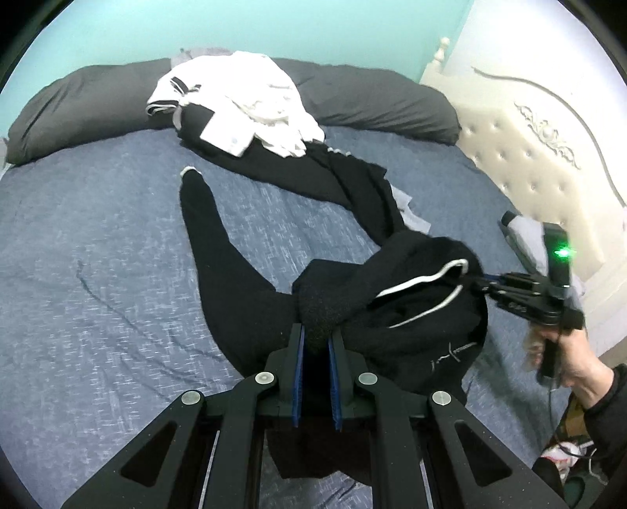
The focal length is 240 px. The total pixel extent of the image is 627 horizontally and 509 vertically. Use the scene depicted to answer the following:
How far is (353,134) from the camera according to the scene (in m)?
0.707

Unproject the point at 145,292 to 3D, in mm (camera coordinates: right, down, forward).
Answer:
(-215, 32, 255)

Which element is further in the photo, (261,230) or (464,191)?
(464,191)

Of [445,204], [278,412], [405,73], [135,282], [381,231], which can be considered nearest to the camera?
[278,412]

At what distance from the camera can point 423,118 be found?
0.770m

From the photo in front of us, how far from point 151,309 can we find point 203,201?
19.5 centimetres

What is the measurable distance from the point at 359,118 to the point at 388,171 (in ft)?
0.848

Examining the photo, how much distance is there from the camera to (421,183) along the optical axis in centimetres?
63.6

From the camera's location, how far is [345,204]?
18.05 inches

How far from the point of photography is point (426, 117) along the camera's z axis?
77.4cm

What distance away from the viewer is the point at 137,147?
0.409 meters

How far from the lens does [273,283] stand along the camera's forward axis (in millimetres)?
322

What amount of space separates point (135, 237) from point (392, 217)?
1.482 ft

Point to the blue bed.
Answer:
[98,255]

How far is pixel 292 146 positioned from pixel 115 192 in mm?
381

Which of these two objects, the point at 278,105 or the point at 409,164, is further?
the point at 409,164

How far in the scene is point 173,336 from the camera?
0.779 ft

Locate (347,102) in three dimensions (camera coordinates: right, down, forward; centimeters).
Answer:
(11.1, -54.4, 66.3)
